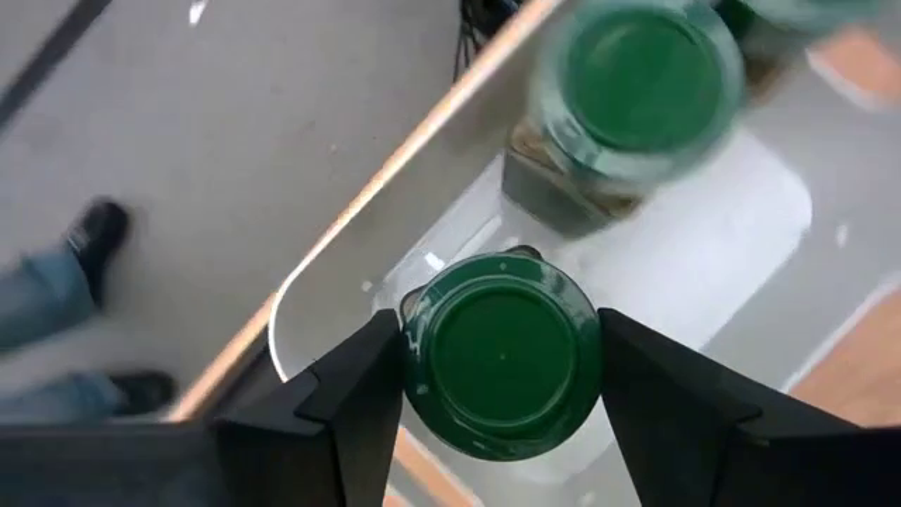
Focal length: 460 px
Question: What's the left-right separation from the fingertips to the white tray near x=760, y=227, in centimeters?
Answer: right 12.1 centimeters

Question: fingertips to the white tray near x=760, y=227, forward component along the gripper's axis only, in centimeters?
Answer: 9.1 centimeters

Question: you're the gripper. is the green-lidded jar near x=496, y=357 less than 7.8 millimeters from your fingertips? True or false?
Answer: false

